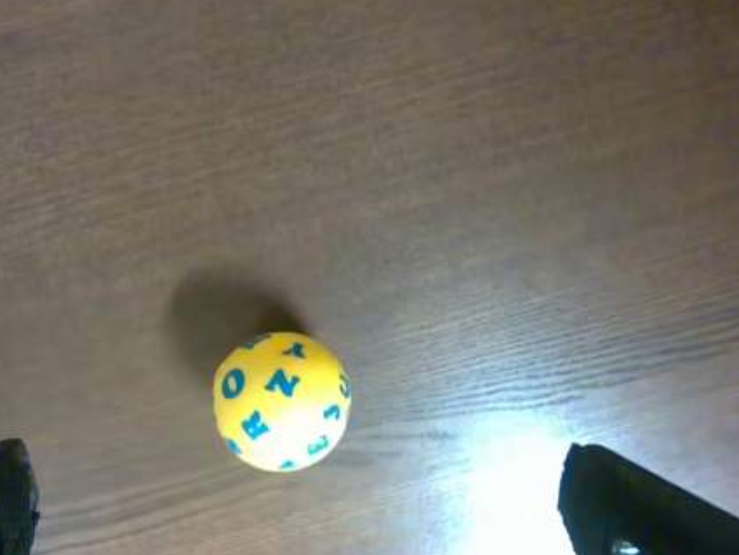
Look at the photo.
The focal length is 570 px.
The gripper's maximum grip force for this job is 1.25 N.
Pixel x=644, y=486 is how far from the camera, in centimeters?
8.1
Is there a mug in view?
No, there isn't.
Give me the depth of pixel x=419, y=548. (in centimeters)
33.7
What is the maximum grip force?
The maximum grip force is 1.25 N.
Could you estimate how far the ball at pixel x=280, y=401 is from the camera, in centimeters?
24.4
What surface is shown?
A brown wood-grain surface.
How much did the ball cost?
I can't tell the ball's price from a photo.
